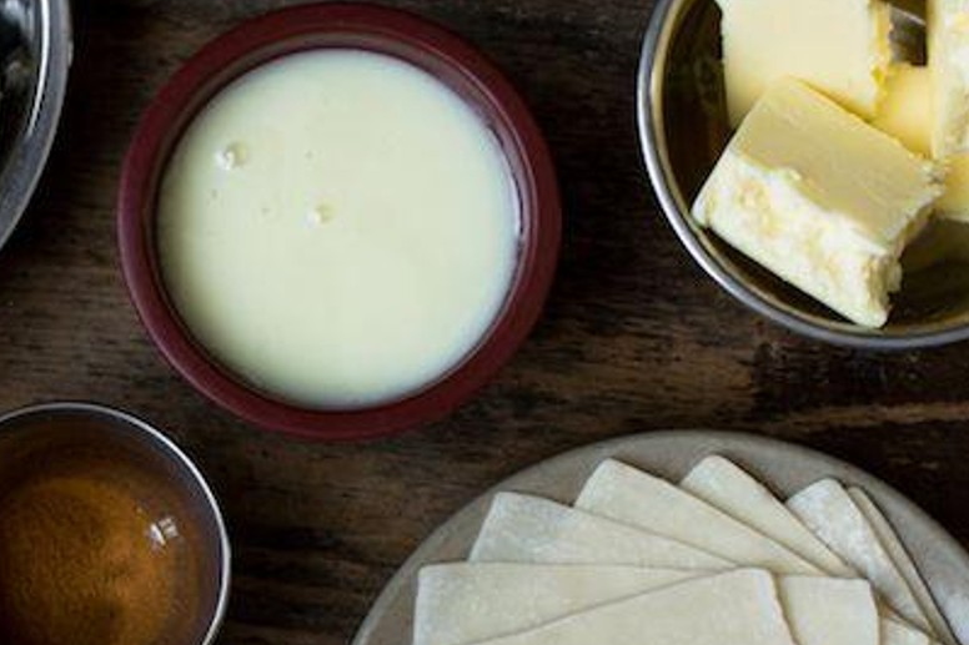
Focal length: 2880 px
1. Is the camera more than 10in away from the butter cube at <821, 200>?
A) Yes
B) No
A)
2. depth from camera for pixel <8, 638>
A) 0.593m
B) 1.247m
A)
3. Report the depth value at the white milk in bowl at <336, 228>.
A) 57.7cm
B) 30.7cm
A)
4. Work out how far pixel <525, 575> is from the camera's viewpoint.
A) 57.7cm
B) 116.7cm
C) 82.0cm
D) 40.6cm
A)
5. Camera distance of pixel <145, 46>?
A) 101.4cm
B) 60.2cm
B)
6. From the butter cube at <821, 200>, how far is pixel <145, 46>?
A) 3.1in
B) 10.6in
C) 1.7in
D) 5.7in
D)
